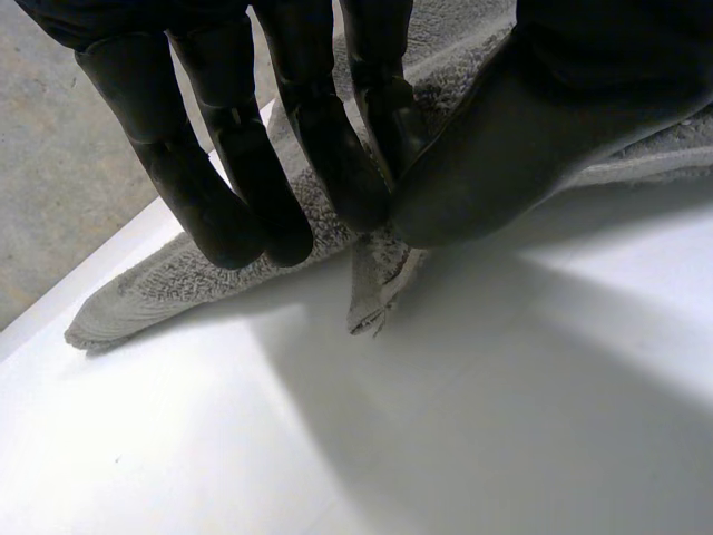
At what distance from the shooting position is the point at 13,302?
533mm

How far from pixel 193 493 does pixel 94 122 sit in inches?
20.25

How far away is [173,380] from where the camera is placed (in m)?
0.201

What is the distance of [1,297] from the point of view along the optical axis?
0.525 m

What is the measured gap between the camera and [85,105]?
503 millimetres

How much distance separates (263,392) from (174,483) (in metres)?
0.043

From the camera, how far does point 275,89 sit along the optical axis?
59.2 centimetres

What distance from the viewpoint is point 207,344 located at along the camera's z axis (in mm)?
206

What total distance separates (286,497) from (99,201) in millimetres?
538

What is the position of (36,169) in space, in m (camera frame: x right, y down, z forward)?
(-0.372, -0.117, 0.501)

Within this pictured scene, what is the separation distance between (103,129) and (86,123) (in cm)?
1.8

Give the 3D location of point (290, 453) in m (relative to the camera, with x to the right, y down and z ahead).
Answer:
(-0.021, 0.056, 0.134)

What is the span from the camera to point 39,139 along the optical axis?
0.494 meters

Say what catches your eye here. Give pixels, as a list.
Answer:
- towel (167, 285)

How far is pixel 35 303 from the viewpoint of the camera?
21.21 inches

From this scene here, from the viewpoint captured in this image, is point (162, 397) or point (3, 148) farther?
point (3, 148)

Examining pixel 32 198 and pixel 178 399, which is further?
pixel 32 198

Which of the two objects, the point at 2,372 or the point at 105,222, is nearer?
the point at 2,372
